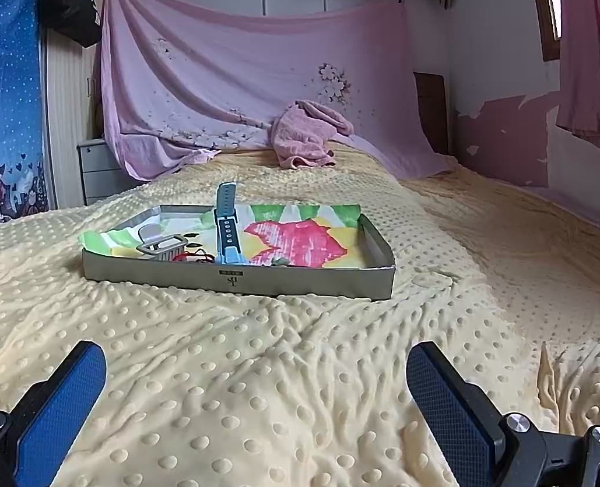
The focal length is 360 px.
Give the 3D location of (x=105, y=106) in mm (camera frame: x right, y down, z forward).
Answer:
(-903, -656, 1425)

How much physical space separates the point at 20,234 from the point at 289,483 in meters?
0.52

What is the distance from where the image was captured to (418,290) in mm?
373

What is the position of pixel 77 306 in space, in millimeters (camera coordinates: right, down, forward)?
(-214, 62, 296)

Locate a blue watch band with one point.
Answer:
(227, 222)

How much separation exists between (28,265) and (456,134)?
2010 millimetres

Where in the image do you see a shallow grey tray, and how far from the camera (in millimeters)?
[309, 285], 350 millimeters

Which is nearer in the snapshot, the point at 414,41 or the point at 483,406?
the point at 483,406

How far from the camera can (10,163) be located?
896 mm

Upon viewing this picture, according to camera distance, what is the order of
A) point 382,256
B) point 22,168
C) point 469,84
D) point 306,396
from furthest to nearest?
point 469,84 > point 22,168 > point 382,256 > point 306,396

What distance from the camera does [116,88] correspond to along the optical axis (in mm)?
1485

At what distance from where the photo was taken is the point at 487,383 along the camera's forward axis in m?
0.23

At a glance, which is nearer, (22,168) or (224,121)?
(22,168)

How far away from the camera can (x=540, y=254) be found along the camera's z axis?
62.4cm

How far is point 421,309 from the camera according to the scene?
32.7cm

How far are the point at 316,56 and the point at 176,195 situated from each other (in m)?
1.40

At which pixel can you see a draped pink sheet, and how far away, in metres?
(250,70), 1.706 metres

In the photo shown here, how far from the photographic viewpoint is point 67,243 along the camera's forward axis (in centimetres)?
43.8

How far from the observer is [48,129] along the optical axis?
1200 millimetres

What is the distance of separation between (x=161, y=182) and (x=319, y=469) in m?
0.98
